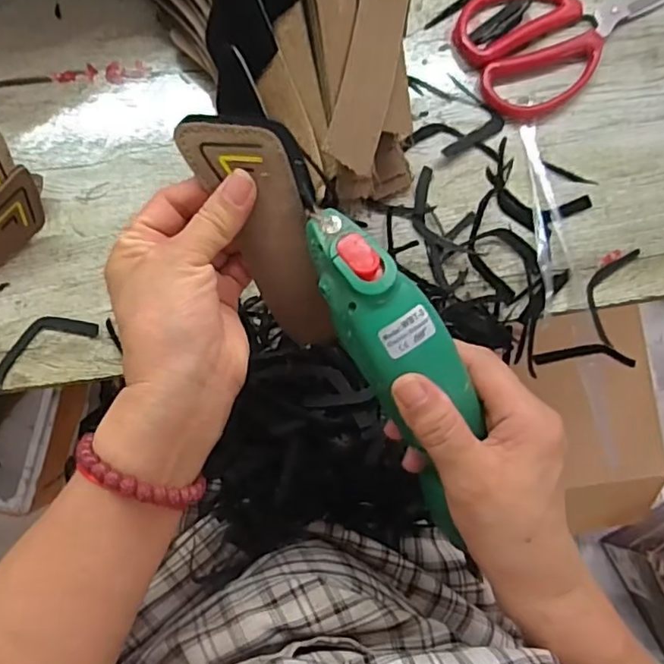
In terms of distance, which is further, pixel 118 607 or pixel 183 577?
pixel 183 577

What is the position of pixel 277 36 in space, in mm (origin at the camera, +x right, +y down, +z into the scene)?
(-36, -181, 370)

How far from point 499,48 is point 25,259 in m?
0.376

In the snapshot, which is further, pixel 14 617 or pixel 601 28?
pixel 601 28

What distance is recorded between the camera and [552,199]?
1.453 ft

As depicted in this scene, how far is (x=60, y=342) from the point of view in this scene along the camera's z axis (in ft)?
1.233

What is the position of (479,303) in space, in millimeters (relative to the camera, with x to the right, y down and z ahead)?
(100, -18, 419)

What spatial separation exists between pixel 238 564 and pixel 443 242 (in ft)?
0.886

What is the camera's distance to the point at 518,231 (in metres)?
0.438

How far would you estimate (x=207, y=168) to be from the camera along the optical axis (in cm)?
28.0

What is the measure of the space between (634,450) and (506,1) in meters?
0.713

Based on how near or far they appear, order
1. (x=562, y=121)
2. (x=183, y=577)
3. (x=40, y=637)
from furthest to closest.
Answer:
1. (x=562, y=121)
2. (x=183, y=577)
3. (x=40, y=637)

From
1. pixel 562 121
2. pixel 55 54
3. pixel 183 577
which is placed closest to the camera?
pixel 183 577

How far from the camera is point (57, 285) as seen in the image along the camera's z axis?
38.3 cm

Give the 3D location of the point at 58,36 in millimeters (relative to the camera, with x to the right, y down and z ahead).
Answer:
(-200, -213, 416)

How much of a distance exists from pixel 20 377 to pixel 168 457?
0.175 meters

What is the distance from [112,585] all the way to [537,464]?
201 millimetres

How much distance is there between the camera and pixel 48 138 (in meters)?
0.398

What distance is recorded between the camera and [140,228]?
0.284m

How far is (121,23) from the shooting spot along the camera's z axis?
1.397ft

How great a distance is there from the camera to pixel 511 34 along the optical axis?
1.526ft

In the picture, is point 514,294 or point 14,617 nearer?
point 14,617

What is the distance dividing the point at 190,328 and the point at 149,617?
0.218 m
